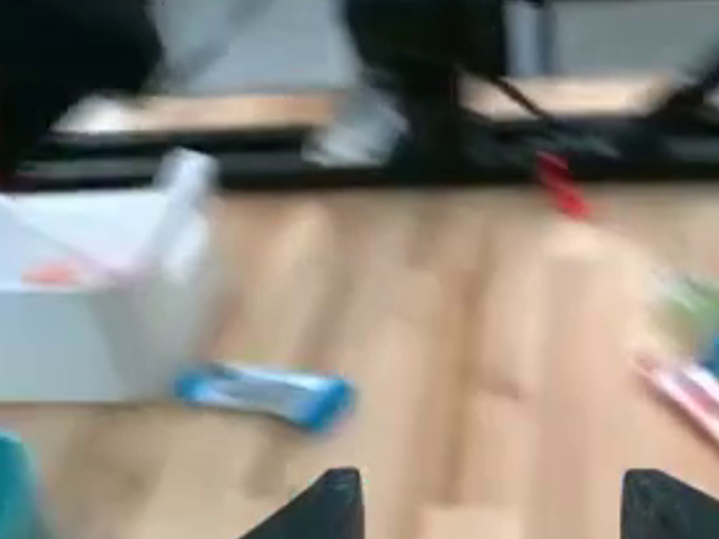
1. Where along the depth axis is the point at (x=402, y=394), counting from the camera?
It's 16.7 inches away.
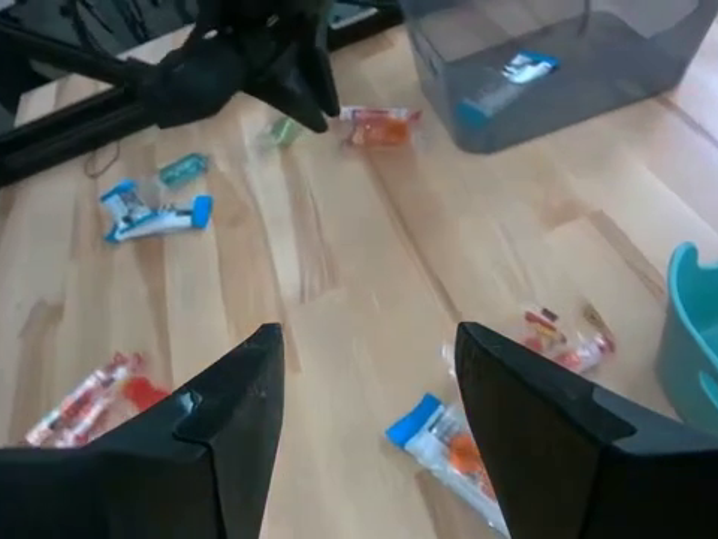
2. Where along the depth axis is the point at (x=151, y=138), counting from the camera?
It's 19.1 inches away.
